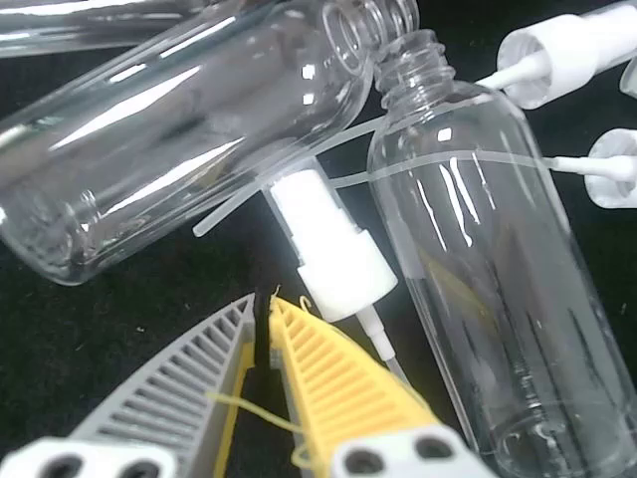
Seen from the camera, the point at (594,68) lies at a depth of 13.3 centimeters.
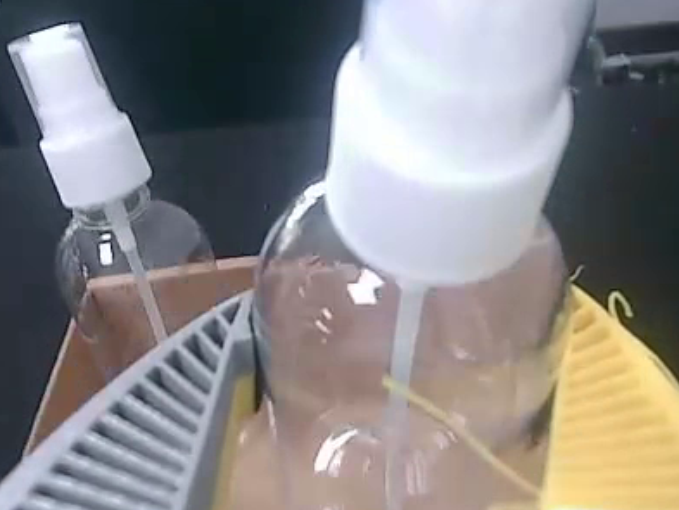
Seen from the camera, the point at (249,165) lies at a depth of 41.6 centimeters.
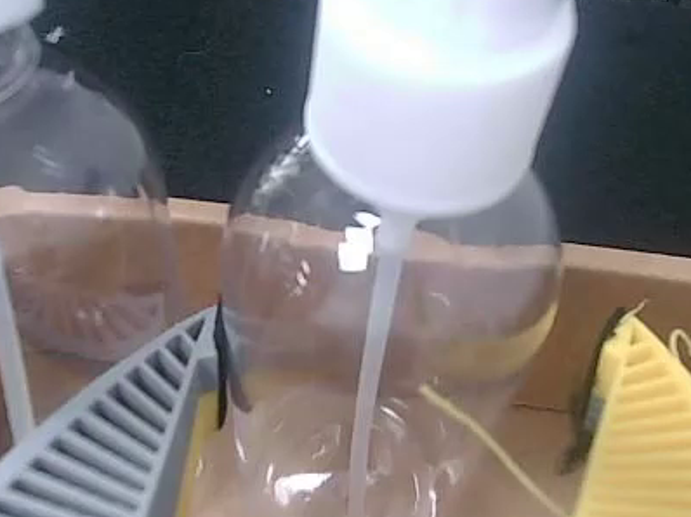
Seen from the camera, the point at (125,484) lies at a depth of 9.2 centimeters.
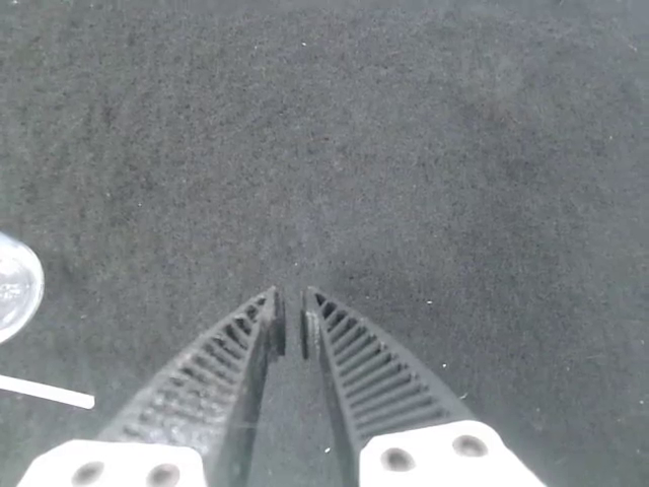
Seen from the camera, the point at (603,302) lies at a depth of 16.6 centimeters.
